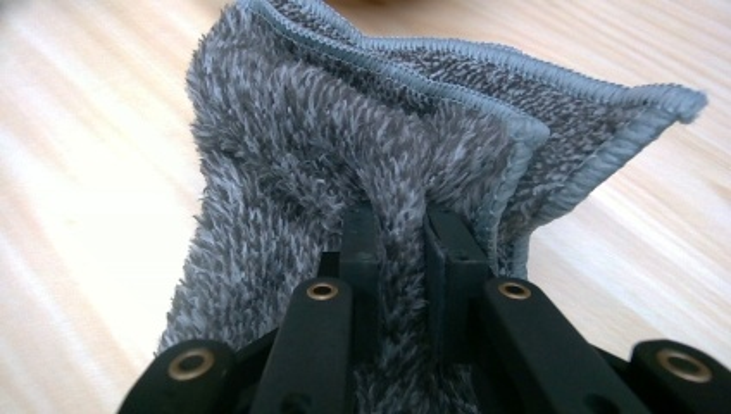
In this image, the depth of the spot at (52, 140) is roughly 17.1 cm.
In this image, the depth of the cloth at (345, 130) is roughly 11.2 cm.
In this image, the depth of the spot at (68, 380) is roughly 13.8 cm.
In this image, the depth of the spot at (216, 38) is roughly 13.6 cm.
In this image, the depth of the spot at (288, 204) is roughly 11.3 cm.
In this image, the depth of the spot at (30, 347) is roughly 14.2 cm.
